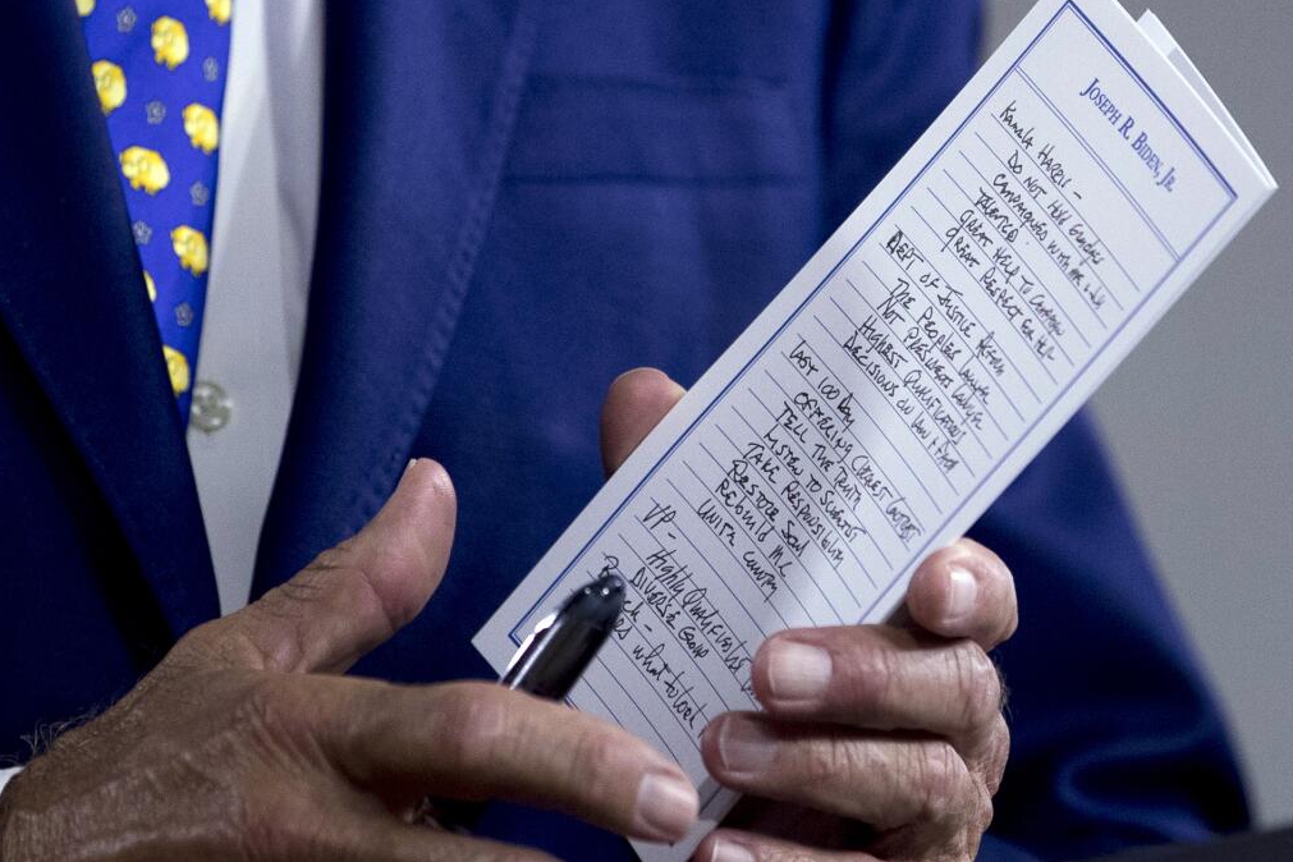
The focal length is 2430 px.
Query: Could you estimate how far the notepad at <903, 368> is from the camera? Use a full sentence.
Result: The notepad at <903, 368> lies at roughly 23.3 inches from the camera.
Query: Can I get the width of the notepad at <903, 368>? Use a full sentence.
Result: A grasp on the notepad at <903, 368> requires a jaw opening of about 3.3 inches.
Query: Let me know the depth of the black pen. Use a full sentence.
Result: The black pen appears at a camera distance of 22.2 inches.
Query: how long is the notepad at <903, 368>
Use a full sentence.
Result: In real life, the notepad at <903, 368> is about 8.4 inches long.
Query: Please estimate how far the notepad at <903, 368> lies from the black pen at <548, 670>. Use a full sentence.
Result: The distance of the notepad at <903, 368> from the black pen at <548, 670> is about 4.5 inches.
